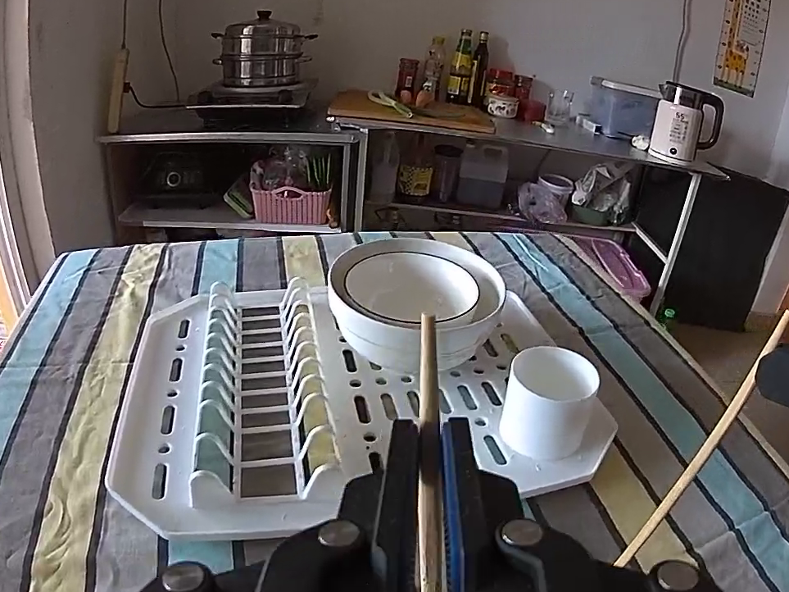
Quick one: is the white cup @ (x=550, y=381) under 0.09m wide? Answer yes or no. Yes
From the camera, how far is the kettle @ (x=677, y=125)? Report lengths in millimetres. 1264mm from the camera.
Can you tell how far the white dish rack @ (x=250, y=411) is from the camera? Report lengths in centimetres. Its depth is about 37.7cm.
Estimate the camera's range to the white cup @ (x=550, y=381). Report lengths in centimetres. It's about 38.0cm away.
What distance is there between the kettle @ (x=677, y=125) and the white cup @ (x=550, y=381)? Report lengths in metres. Close to 1.227m.
